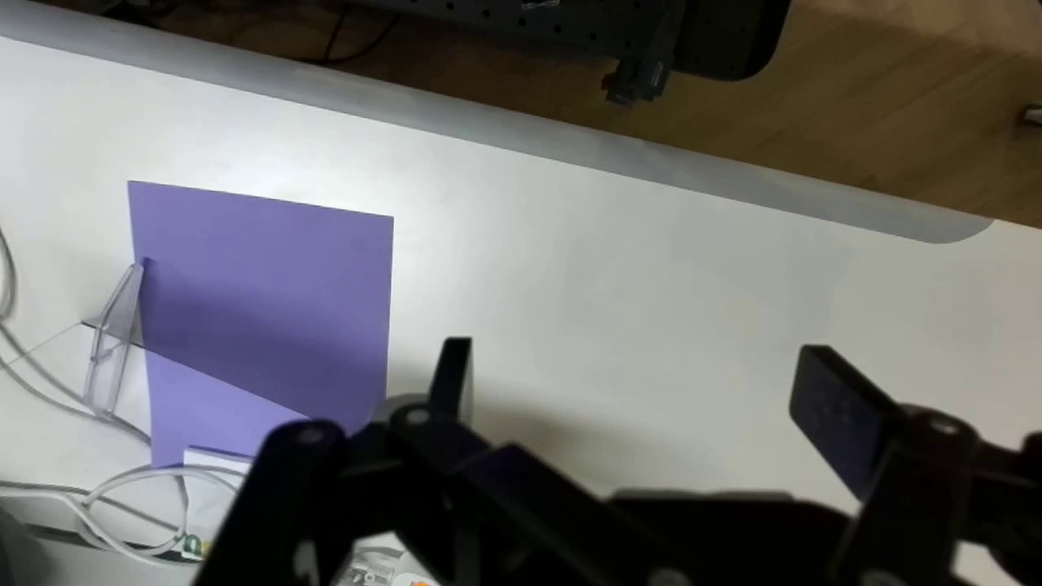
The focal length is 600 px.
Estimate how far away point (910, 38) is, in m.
1.405
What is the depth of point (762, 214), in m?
0.573
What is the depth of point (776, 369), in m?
0.629
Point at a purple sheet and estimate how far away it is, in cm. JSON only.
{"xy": [264, 309], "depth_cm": 61.9}
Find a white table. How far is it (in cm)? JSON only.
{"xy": [635, 286], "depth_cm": 60.0}
